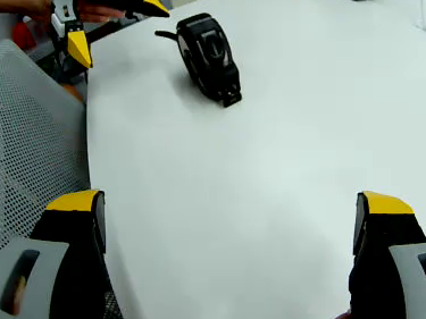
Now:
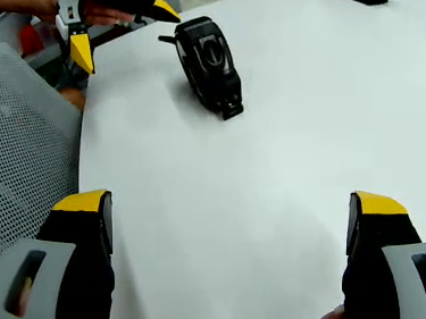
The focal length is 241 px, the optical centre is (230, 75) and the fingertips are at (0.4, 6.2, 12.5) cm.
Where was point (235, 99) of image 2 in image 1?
[235, 88]
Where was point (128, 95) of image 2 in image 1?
[130, 88]
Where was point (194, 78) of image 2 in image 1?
[196, 70]
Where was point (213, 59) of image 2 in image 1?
[214, 52]
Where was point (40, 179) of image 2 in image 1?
[46, 172]
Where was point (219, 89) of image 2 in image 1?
[220, 79]
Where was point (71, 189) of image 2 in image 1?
[77, 180]
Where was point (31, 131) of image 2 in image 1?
[36, 124]
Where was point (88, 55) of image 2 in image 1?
[85, 50]
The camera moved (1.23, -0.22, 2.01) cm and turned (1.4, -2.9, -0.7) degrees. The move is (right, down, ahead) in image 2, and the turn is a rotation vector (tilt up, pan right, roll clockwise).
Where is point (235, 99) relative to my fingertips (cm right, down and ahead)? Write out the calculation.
Match in image 1: (235, 88)
Lens distortion: too large to triangulate
Depth ≈ 24.0 cm
Right of the camera = (x − centre x) × depth / focal length = (235 − 230) × 24.0 / 241 = 0.5 cm
Down from the camera = (y − centre y) × depth / focal length = (99 − 75) × 24.0 / 241 = 2.4 cm
From the fingertips = (right, down, depth) − fingertips = (0.5, 2.4, 24.0) − (0.4, 6.2, 12.5) = (0.1, -3.8, 11.5) cm
Would closing now pinch that exact spot? no
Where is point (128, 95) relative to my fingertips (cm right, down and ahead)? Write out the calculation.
Match in image 1: (130, 88)
Lens distortion: small
Without the rotation = (130, 88) rotated by (-1.4, 2.9, 0.7) degrees = (144, 92)
Disparity in x = 144 − 128 = 16 px
Pixels from centre = 144 − 230 = -86 px
Depth = (focal length × move right − pixels from centre × move ahead) / disparity = (241 × 1.23 − (-86) × 2.01) / 16 = (296.43 − (-172.86)) / 16 = 469.29 / 16 = 29.3 cm
Right of the camera ≈ -13.3 cm
Down from the camera ≈ 2.7 cm
From the fingertips = (right, down, depth) − fingertips = (-13.3, 2.7, 29.3) − (0.4, 6.2, 12.5) = (-13.7, -3.5, 16.8) cm
Would closing now pinch that exact spot? no
